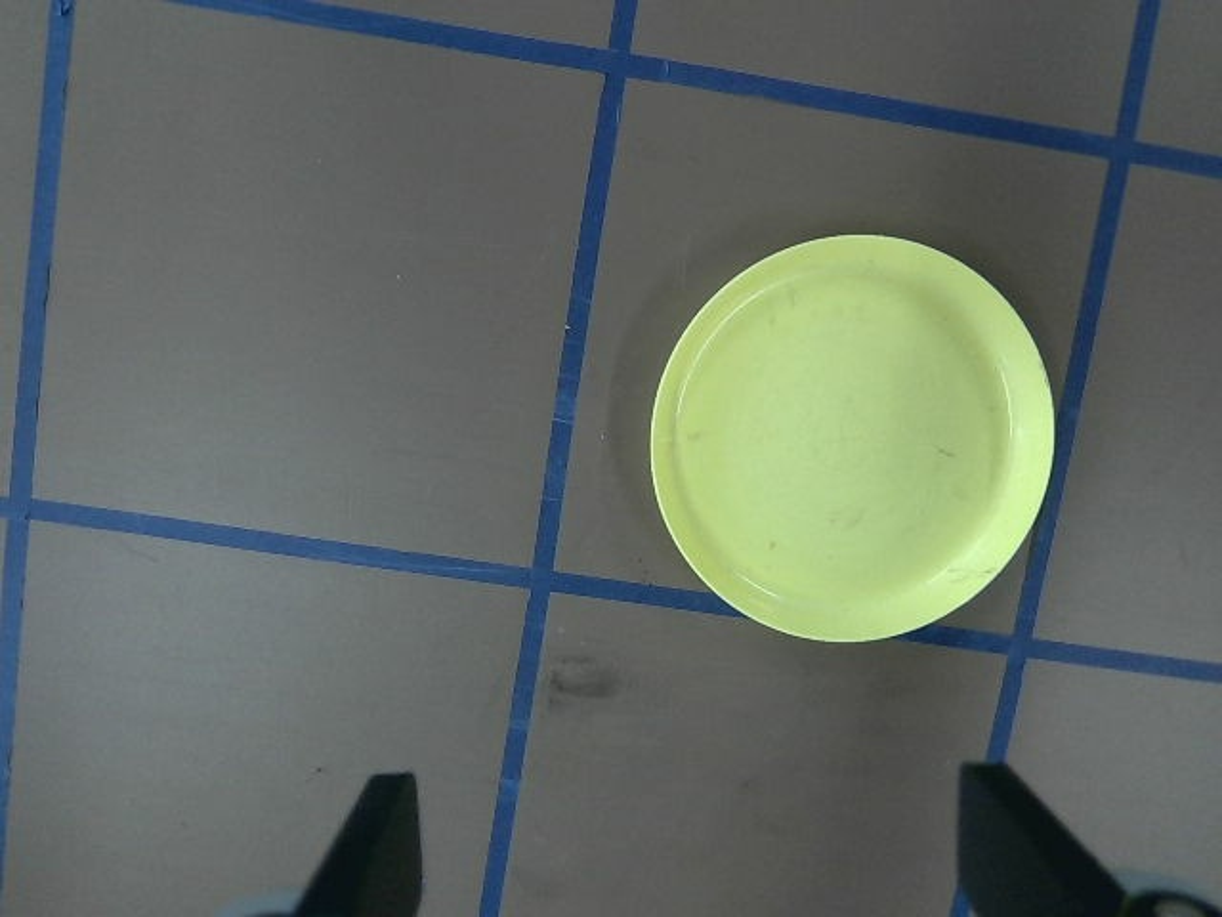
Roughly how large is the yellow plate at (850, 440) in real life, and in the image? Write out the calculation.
Actual span: about 18.6 cm
Edge pixels: (852, 237), (852, 640)
Apparent span = 640 - 237 = 403 px
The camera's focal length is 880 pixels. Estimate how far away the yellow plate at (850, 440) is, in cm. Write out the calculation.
Distance from the camera = focal length * actual span / apparent span = 880 * 18.6 / 403 = 40.6 cm
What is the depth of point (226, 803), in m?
0.433
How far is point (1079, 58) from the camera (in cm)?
40.0
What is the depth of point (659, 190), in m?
0.402
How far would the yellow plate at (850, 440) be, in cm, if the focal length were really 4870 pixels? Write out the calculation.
Distance from the camera = focal length * actual span / apparent span = 4870 * 18.6 / 403 = 224.8 cm
